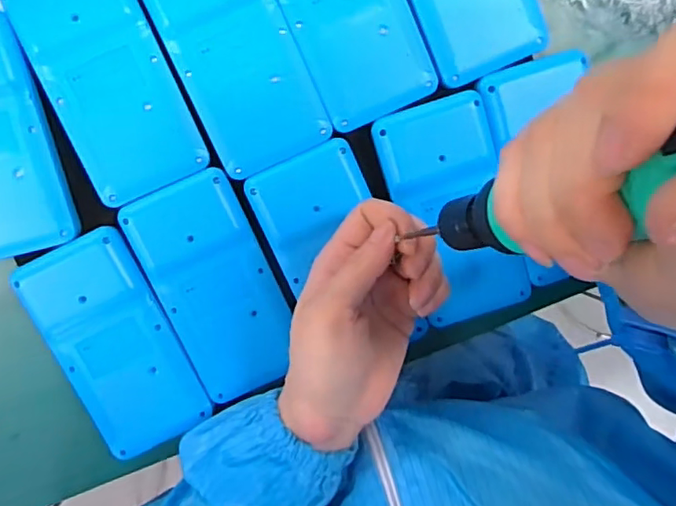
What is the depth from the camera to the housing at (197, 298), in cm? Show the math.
Edges: (165, 187), (264, 385)
True span across the view: about 13.7 cm
Apparent span = sqrt((264 - 165)^2 + (385 - 187)^2) = 221 px
Focal length: about 580 px
Depth = focal length * true span / apparent span = 580 * 13.7 / 221 = 36.0 cm
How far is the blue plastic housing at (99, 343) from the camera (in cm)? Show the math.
Edges: (58, 248), (166, 440)
True span across the view: about 13.6 cm
Apparent span = sqrt((166 - 58)^2 + (440 - 248)^2) = 220 px
Depth = focal length * true span / apparent span = 580 * 13.6 / 220 = 35.9 cm
